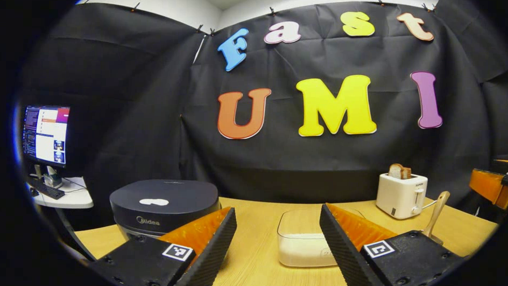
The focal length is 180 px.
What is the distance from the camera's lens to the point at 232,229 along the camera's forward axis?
14.1cm

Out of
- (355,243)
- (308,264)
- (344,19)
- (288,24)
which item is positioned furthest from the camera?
(288,24)

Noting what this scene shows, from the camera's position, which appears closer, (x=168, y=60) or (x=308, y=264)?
(x=308, y=264)

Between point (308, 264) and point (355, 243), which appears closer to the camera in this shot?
point (355, 243)

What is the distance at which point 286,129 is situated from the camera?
0.718m

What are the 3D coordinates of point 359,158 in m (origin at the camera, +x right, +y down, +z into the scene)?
(0.397, 0.073, 0.562)

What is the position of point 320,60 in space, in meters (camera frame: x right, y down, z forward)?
(0.285, -0.422, 0.635)

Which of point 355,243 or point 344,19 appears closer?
point 355,243

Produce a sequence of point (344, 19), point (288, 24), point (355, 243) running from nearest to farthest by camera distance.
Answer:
point (355, 243)
point (344, 19)
point (288, 24)

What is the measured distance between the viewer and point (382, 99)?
1.647ft

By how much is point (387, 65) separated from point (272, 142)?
641 millimetres

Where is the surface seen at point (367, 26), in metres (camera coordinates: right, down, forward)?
(0.518, -0.639, 0.492)

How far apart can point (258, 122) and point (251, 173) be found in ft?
0.873

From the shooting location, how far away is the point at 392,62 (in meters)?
0.462

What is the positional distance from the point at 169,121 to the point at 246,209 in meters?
0.706

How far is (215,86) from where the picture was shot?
954 millimetres

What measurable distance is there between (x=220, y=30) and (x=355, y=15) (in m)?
0.947

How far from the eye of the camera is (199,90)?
978mm

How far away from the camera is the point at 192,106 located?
97.2cm

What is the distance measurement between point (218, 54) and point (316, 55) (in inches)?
26.56

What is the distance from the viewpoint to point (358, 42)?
0.535 metres

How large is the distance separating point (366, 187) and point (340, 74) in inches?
21.87

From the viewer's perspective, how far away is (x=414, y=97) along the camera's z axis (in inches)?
16.79
